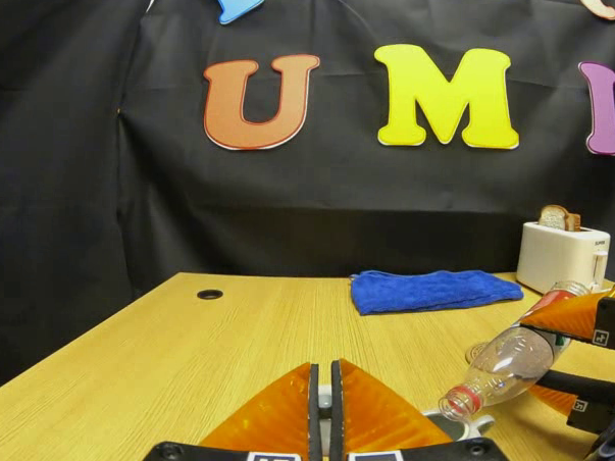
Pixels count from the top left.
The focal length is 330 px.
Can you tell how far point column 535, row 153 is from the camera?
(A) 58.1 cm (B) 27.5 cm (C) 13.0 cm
(A)

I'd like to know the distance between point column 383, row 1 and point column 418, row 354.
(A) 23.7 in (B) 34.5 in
(B)

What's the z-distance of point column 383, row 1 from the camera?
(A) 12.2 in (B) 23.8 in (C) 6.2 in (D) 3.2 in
(B)

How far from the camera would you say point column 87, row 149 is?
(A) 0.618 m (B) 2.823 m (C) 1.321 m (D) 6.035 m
(A)

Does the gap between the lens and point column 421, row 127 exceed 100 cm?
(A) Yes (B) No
(B)

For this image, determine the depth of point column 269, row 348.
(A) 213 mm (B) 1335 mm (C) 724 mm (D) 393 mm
(D)

